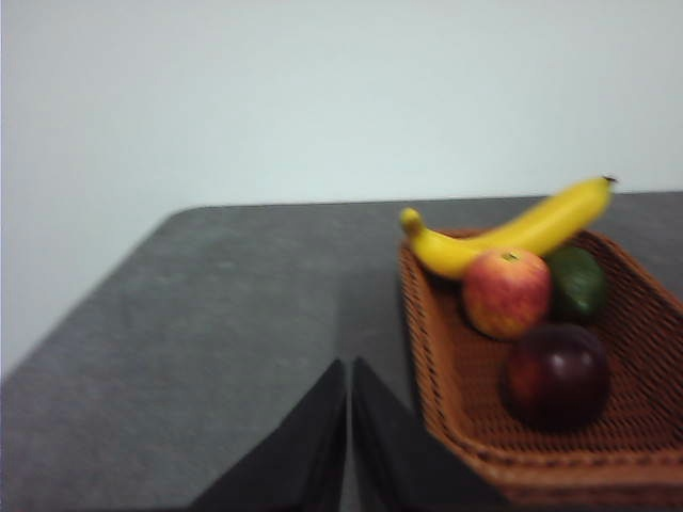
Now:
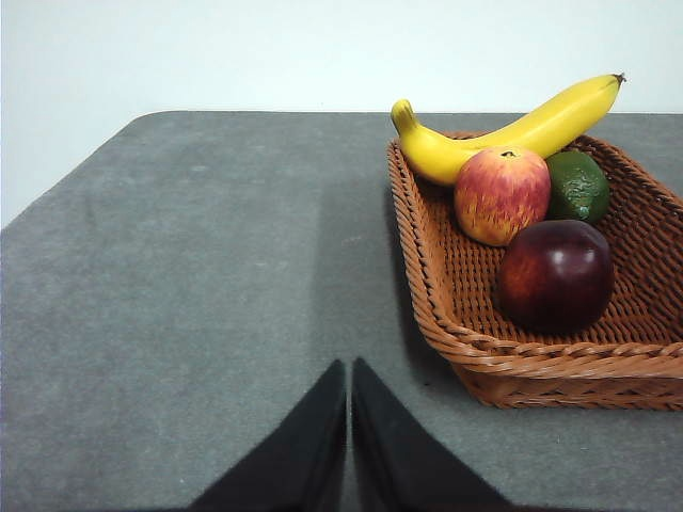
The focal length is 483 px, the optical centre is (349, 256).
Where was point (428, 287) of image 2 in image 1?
[437, 395]
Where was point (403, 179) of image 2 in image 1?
[414, 281]
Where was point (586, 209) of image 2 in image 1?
[585, 304]
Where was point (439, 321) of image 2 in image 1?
[447, 432]
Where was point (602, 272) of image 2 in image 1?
[598, 375]
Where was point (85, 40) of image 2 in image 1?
[124, 149]
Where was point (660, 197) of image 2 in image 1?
[652, 292]
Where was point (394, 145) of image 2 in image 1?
[404, 246]
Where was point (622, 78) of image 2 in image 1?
[612, 179]
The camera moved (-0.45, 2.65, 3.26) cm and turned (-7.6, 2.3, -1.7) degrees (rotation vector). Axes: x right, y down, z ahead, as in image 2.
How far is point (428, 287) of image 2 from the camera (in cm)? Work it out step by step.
In image 1: (437, 395)
Lens distortion: small
With the camera's turn undone = (437, 395) rotated by (7.6, -2.3, 1.7) degrees = (412, 329)
Shift in y = 329 - 287 = 42 px
Pixels from centre = 329 - 256 = 73 px
Depth = (focal length * move down - pixels from centre * move ahead) / shift = (483 * 2.65 - 73 * 3.26) / 42 = (1279.95 - 237.98) / 42 = 1041.97 / 42 = 24.8 cm
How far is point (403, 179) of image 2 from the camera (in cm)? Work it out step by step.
In image 1: (414, 281)
Lens distortion: small
With the camera's turn undone = (414, 281) rotated by (7.6, -2.3, 1.7) degrees = (395, 218)
Shift in y = 218 - 179 = 39 px
Pixels from centre = 218 - 256 = -38 px
Depth = (focal length * move down - pixels from centre * move ahead) / shift = (483 * 2.65 - (-38) * 3.26) / 39 = (1279.95 - (-123.88)) / 39 = 1403.83 / 39 = 36.0 cm
